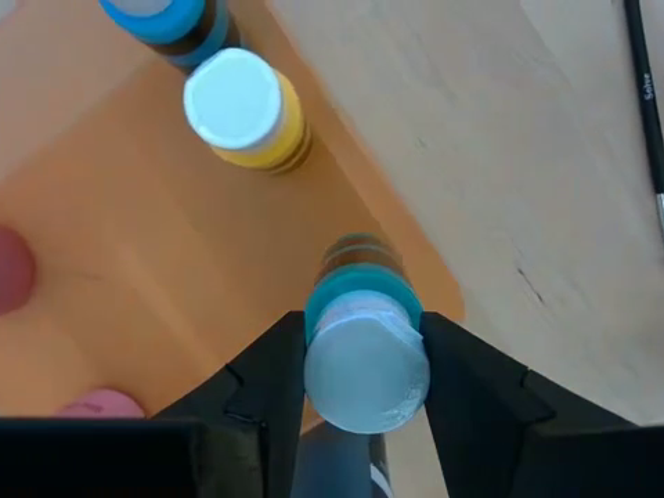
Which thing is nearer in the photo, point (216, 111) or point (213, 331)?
point (216, 111)

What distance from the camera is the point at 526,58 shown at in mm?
213

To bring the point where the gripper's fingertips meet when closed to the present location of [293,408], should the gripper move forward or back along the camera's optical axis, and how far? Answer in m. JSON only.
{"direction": "back", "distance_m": 0.029}

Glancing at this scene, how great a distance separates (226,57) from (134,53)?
129 millimetres

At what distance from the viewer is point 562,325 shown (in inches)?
8.95

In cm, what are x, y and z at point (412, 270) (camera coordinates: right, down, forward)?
(4.0, 1.1, 22.6)

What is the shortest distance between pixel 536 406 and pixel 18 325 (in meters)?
0.264

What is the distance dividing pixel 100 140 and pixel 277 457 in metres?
0.208

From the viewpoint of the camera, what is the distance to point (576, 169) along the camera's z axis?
0.716 feet

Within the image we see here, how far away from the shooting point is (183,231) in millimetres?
228

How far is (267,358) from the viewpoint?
7.7 cm

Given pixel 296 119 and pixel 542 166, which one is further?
pixel 542 166

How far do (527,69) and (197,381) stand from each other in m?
0.228

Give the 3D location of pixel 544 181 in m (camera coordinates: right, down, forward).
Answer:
(0.103, -0.032, 0.219)

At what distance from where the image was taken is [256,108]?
0.397ft

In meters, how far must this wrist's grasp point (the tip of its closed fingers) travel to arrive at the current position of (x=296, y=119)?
0.071

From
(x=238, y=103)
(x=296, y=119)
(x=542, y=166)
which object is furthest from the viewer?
(x=542, y=166)

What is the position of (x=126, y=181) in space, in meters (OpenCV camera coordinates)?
(-0.105, -0.034, 0.225)

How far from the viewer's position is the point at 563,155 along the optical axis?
21.8 cm

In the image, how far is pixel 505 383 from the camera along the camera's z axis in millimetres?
70

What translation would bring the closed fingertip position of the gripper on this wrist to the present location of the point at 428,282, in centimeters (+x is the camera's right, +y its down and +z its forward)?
(4.1, -0.3, 11.7)

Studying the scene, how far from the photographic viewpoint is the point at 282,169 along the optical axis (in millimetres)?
191

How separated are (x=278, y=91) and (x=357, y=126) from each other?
10.4cm

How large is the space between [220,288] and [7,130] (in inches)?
5.37

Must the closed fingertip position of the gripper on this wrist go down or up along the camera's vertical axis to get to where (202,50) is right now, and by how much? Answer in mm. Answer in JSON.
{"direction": "up", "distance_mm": 97}

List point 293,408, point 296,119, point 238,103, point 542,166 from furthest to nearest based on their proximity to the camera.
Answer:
point 542,166
point 296,119
point 238,103
point 293,408

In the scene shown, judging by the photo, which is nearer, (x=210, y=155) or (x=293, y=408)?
(x=293, y=408)
